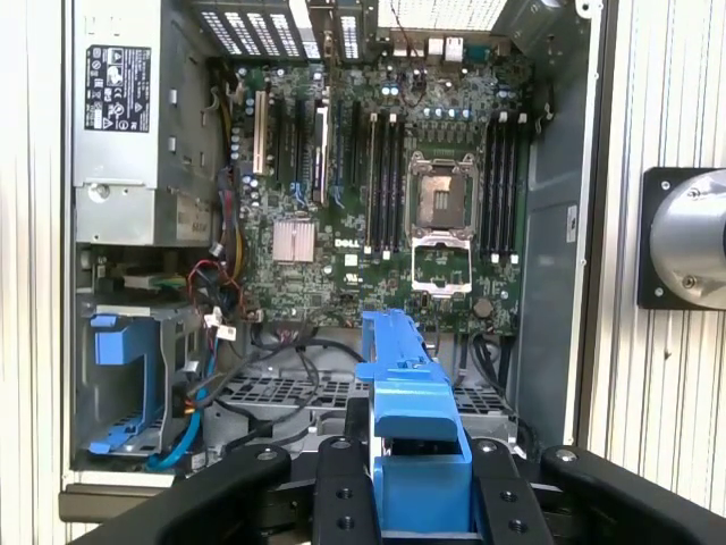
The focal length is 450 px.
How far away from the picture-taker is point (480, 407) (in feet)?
1.477

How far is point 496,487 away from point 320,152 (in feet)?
1.210

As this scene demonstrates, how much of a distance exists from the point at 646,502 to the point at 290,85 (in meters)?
0.492

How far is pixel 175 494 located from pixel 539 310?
0.414m

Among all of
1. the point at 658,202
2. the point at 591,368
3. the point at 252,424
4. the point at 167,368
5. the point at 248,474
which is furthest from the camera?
the point at 658,202

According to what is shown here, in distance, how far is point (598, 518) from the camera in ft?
0.336

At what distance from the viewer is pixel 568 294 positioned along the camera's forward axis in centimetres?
37.1

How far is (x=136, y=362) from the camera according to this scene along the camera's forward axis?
1.470 feet

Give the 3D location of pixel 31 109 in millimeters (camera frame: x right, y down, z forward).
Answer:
(-384, -196, 515)

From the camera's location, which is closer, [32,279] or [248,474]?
[248,474]

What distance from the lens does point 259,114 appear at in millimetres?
479

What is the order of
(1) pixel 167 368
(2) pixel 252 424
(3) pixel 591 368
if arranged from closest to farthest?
(3) pixel 591 368 < (1) pixel 167 368 < (2) pixel 252 424

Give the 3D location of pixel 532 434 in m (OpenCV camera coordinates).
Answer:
(0.164, 0.149, 0.430)

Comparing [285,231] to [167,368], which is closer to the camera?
[167,368]

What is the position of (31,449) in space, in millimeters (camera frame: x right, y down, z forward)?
(-404, 207, 541)

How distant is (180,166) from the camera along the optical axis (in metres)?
0.389

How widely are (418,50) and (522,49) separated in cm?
10.4

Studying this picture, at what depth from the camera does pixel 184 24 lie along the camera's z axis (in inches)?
14.93

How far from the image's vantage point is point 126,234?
0.350m

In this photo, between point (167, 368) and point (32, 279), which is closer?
point (167, 368)

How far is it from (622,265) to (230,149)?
0.467 m

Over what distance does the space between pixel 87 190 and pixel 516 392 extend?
0.465m

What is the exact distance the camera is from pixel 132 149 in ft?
1.135
